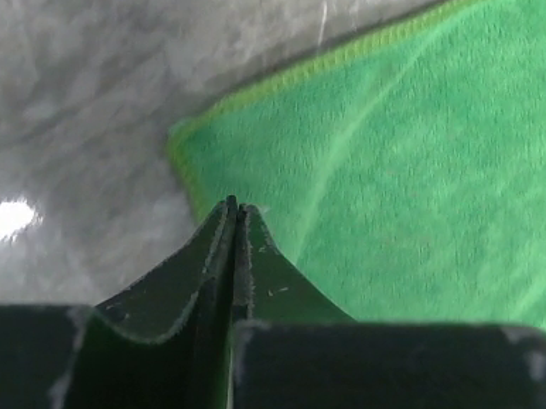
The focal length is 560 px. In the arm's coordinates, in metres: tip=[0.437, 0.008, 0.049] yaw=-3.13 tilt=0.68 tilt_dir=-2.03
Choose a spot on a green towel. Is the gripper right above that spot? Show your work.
Green towel: pixel (495, 159)
Spot straight below the gripper: (204, 174)
Gap right in the picture ≈ 0.120 m
Gap up in the picture ≈ -0.006 m, ignoring height (the point only appears above the landing spot because of the viewpoint)
Picture right, in the arm's axes = (cos(yaw), sin(yaw)) = (cos(-3.13), sin(-3.13)) = (-1.000, -0.012)
Picture up, in the arm's axes = (-sin(yaw), cos(yaw)) = (0.012, -1.000)
Move = gap right × picture right + gap up × picture up = 0.120 × (-1.000, -0.012) + (-0.006) × (0.012, -1.000) = (-0.120, 0.005) m
Target = tip + move = (0.437, 0.008) + (-0.120, 0.005) = (0.317, 0.013) m
Length of the move = √((-0.120)² + 0.005²) = 0.120 m
Lined up (within 0.02 m)? 0.120 ≥ 0.02, so no
